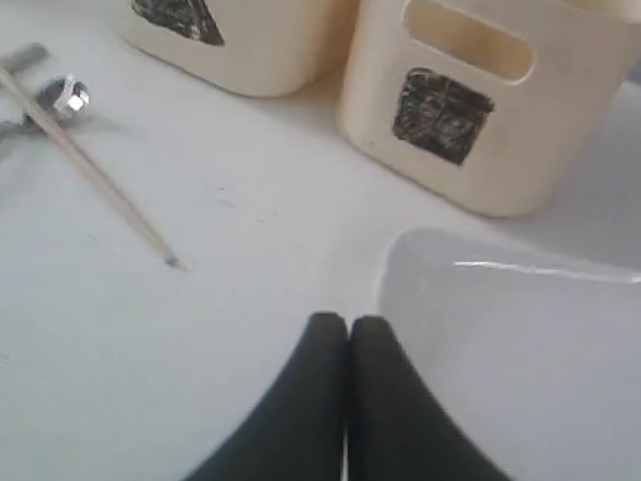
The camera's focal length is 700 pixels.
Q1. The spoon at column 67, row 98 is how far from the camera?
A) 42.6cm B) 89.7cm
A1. A) 42.6cm

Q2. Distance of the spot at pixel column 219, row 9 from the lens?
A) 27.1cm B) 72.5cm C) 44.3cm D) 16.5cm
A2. C) 44.3cm

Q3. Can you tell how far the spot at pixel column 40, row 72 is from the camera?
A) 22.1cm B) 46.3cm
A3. B) 46.3cm

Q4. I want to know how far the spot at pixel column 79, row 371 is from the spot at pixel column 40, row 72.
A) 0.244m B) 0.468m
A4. A) 0.244m

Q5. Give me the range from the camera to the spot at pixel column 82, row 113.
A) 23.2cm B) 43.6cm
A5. B) 43.6cm

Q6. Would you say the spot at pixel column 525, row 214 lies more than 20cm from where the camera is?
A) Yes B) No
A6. A) Yes

